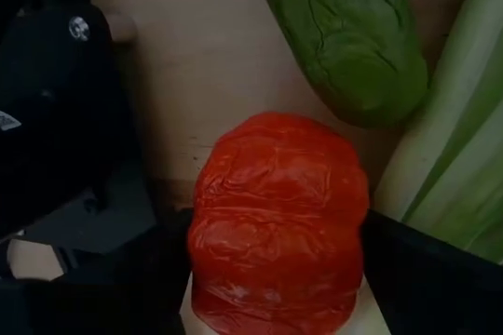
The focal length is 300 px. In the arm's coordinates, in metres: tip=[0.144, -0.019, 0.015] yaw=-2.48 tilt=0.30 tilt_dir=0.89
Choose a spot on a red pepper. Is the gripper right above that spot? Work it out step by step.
Red pepper: at (276, 236)
Going straight down, the gripper lands at: (277, 222)
Error right in the picture: about 0.005 m
Error up in the picture: about 0.014 m, ignoring height (the point only appears below the landing spot because of the viewpoint)
Picture right, in the arm's axes = (cos(yaw), sin(yaw)) = (cos(-2.48), sin(-2.48)) = (-0.789, -0.614)
Picture up, in the arm's axes = (-sin(yaw), cos(yaw)) = (0.614, -0.789)
Move = error right * picture right + error up * picture up = 0.005 * (-0.789, -0.614) + 0.014 * (0.614, -0.789) = (0.005, -0.014) m
Goal = tip + move = (0.144, -0.019) + (0.005, -0.014) = (0.149, -0.033) m
Distance to move = sqrt(0.005^2 + (-0.014)^2) = 0.015 m
Lined up (within 0.02 m)? 0.015 < 0.02, so yes
